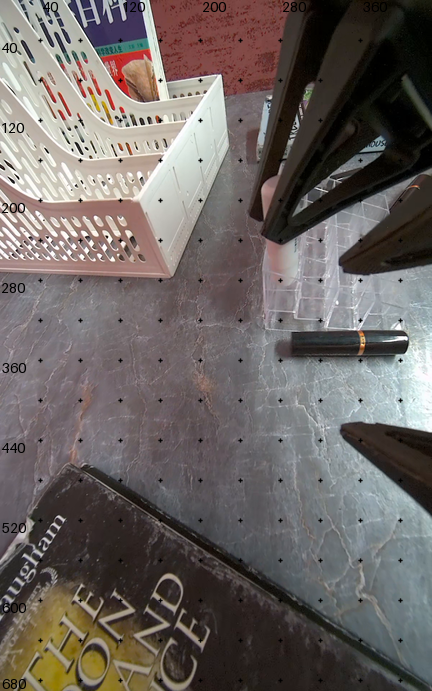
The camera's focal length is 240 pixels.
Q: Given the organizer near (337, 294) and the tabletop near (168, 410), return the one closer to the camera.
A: tabletop
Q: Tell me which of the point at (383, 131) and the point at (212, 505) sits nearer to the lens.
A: point at (383, 131)
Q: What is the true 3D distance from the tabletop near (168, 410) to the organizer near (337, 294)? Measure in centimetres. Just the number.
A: 18.1
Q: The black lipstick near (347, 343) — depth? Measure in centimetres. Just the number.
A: 18.8
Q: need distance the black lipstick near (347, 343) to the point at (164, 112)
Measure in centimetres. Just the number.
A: 39.8
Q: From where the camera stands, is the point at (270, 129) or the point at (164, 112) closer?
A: point at (270, 129)
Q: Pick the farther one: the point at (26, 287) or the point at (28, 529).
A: point at (26, 287)
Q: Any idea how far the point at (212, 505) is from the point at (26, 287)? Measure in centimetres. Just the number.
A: 32.5
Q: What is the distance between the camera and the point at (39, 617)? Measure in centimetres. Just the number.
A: 13.0
